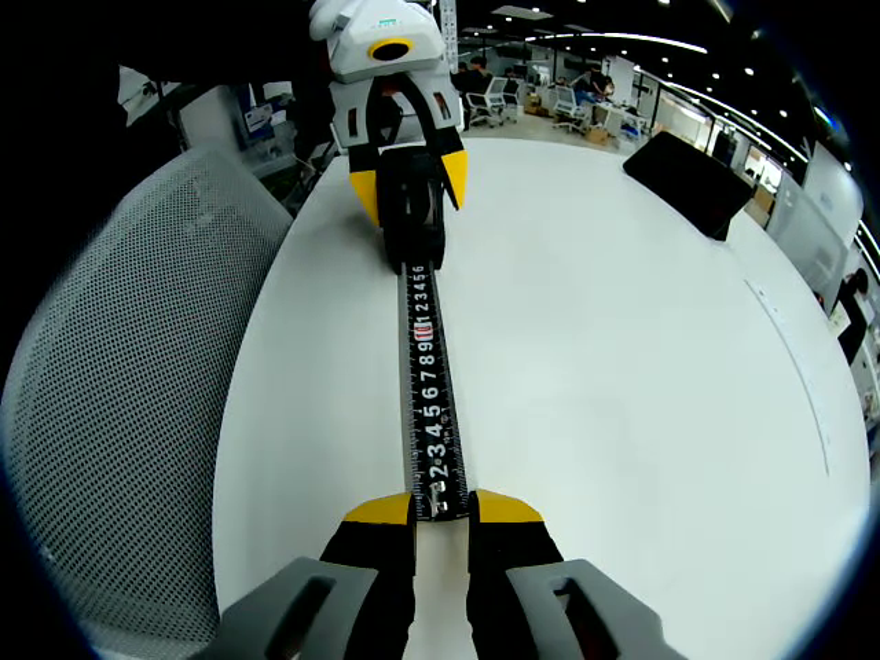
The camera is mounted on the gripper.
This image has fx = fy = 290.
What's the minimum gripper opening that fits around the short dark numbered blade, in inches? Format: JSON Answer: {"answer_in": 0.9}
The short dark numbered blade — depth, in inches? Format: JSON Answer: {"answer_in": 5.2}
